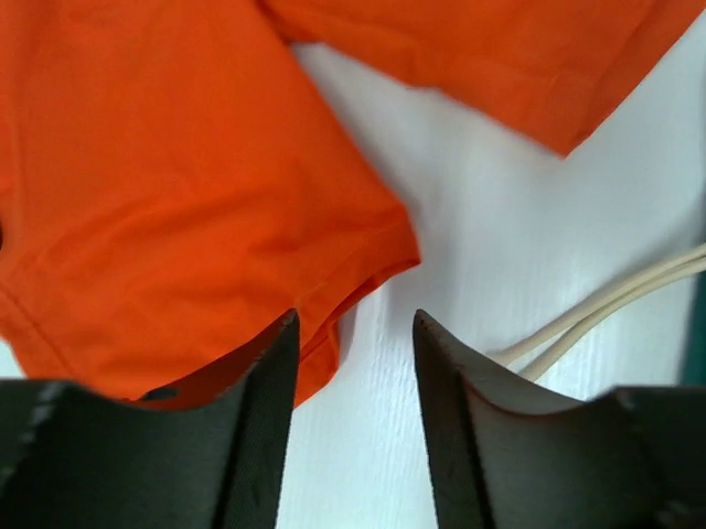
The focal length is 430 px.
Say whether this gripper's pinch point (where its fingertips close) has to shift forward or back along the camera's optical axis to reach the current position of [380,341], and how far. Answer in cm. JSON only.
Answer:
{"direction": "forward", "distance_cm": 10.9}

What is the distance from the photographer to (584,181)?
22.5 centimetres

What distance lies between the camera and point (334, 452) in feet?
0.888

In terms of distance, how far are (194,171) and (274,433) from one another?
210 mm

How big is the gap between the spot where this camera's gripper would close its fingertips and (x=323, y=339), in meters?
0.108

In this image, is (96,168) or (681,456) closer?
(681,456)

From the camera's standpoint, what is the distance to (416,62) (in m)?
0.241

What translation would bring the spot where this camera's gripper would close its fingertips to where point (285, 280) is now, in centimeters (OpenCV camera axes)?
(-4.1, -1.1, 10.9)

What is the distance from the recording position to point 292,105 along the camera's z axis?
25.4cm

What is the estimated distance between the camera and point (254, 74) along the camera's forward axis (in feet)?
0.848

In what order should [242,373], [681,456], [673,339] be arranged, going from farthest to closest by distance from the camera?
[673,339], [242,373], [681,456]

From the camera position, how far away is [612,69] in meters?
0.214

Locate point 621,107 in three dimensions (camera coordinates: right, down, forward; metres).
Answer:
(0.137, -0.084, 0.218)

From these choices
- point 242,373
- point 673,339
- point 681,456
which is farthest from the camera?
point 673,339

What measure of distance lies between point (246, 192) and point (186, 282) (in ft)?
0.229

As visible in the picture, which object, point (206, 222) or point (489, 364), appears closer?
point (489, 364)

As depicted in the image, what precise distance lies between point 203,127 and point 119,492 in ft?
0.852

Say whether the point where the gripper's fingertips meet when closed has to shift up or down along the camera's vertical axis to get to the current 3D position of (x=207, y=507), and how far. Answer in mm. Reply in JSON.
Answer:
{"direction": "down", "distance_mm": 22}

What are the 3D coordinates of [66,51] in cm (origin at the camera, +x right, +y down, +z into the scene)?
(-19.4, -14.8, 28.6)

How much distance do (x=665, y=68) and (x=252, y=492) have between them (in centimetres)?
26.2

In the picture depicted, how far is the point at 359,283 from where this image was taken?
24.2 cm

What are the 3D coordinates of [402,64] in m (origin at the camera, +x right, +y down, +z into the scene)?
(0.027, -0.118, 0.243)

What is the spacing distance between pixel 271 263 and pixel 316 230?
0.112 feet

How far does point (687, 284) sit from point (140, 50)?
13.67 inches

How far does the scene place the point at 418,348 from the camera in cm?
14.0

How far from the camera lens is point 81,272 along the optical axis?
29.0 cm

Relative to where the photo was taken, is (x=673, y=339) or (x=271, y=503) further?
(x=673, y=339)
